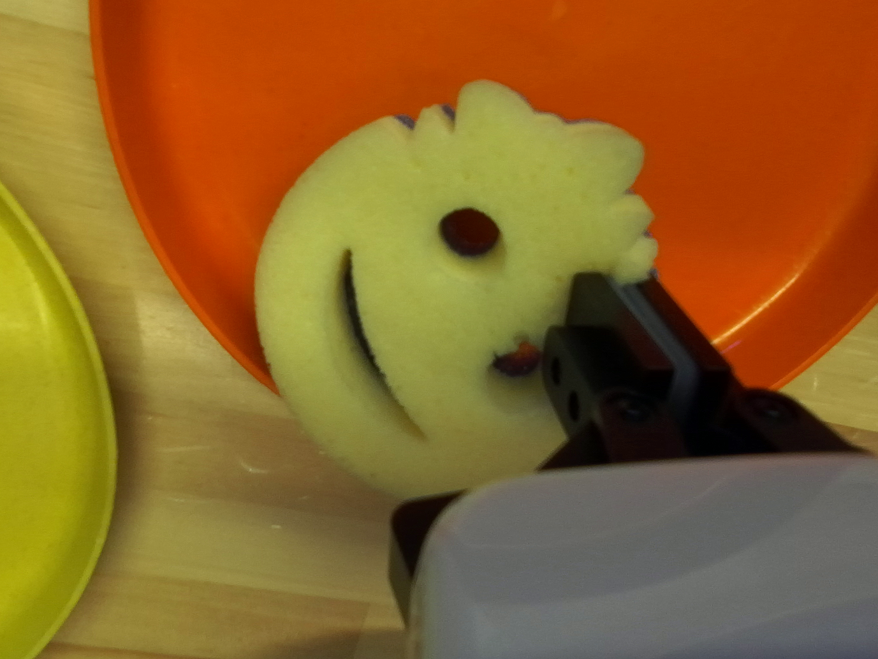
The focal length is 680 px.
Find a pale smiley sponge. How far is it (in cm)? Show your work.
Position in the image: (436, 425)
Edges: (347, 468), (531, 107)
Size in the image = √((531 − 347)² + (468 − 107)²) = 405 px
Physical size ≈ 9.9 cm
Distance from the camera = focal length × physical size / size in the image = 680 × 9.9 / 405 = 16.6 cm
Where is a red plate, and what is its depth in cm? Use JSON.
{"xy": [771, 71], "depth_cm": 20.8}
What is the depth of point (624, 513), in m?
0.074
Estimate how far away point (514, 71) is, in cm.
20.1
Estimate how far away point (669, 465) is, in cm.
8.1
